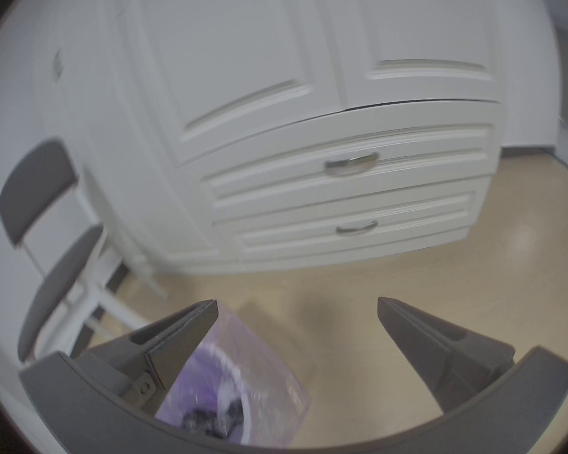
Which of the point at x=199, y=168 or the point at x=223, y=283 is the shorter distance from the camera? In the comparison between the point at x=199, y=168 and the point at x=223, y=283, the closer to the camera is the point at x=199, y=168.
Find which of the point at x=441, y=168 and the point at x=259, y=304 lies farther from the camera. In this photo, of the point at x=441, y=168 and the point at x=259, y=304, the more distant one is the point at x=259, y=304.
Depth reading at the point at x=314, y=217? The depth of the point at x=314, y=217 is 43.2 cm.
